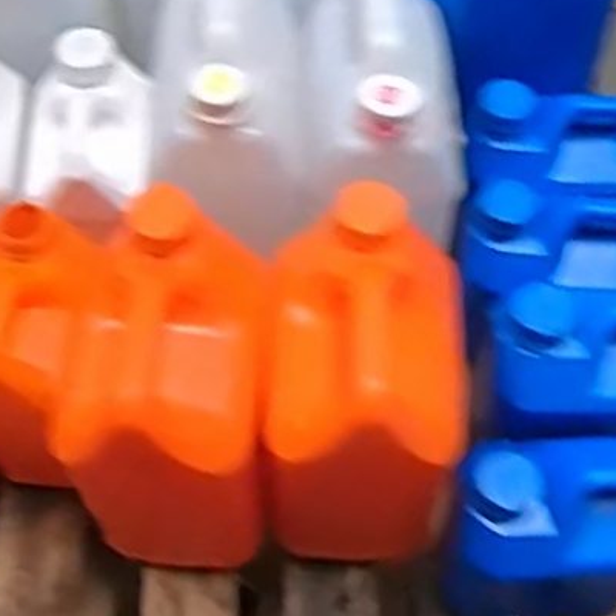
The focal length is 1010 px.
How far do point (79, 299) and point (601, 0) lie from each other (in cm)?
50.1

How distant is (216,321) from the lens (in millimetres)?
691

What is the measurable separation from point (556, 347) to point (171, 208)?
0.29 metres

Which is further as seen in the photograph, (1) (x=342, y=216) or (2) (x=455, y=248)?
(2) (x=455, y=248)

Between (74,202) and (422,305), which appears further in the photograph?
(74,202)

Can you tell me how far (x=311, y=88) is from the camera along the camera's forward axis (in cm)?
82.9

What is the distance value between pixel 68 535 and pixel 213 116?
14.92 inches

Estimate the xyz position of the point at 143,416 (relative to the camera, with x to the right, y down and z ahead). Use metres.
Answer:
(-0.100, 0.067, 0.620)

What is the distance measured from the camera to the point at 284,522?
83.4 centimetres

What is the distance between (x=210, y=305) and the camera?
0.69 meters

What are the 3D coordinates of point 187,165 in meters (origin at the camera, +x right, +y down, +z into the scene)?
(-0.089, -0.105, 0.762)

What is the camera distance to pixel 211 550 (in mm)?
818

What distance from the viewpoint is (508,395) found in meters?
0.72

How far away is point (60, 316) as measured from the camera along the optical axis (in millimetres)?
746

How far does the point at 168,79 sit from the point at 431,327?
0.36 metres

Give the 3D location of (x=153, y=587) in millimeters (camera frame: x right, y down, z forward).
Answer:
(-129, 233, 832)

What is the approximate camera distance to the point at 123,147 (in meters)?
0.85

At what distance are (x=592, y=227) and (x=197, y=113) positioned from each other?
1.063 feet

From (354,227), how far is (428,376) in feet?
0.37

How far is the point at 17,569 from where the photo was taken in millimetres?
858
